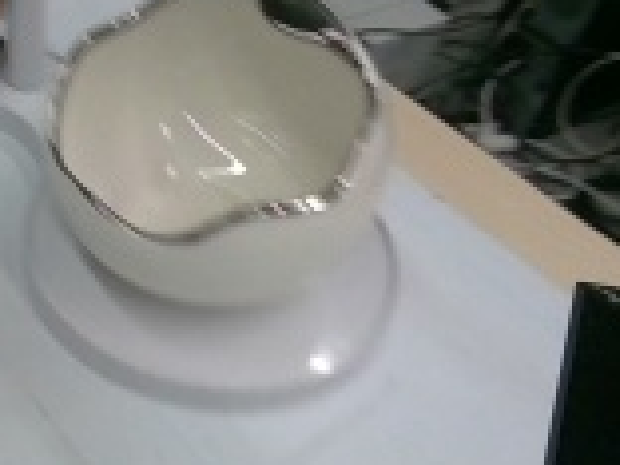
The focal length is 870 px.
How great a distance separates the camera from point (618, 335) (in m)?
0.099

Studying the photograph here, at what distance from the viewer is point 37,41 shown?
0.425m

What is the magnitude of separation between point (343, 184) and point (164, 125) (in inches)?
3.93

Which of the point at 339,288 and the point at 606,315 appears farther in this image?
the point at 339,288

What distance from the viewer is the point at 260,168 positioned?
0.374 meters

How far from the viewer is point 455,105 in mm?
1726

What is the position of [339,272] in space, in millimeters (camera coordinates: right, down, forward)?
(11, 18, 387)

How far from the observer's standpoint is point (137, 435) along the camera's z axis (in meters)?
0.319

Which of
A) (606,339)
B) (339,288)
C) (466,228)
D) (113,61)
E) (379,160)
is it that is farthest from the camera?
(466,228)

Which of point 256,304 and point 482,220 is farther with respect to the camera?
point 482,220

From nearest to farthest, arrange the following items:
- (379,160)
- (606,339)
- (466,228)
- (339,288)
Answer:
(606,339), (379,160), (339,288), (466,228)

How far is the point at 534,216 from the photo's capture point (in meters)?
0.490

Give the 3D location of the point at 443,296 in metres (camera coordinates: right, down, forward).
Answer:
(0.058, 0.030, 0.418)

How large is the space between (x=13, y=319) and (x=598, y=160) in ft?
4.930

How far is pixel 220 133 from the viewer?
37.7 centimetres

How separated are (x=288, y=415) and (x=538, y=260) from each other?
177 mm

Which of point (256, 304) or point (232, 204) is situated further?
point (232, 204)

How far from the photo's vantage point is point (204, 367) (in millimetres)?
335

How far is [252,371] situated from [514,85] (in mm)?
1464

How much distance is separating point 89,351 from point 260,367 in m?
0.068

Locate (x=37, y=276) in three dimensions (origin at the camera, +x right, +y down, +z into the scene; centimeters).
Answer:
(-11.3, 1.8, 34.9)

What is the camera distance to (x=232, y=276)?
0.312 m

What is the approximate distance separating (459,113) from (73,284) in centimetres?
143.2
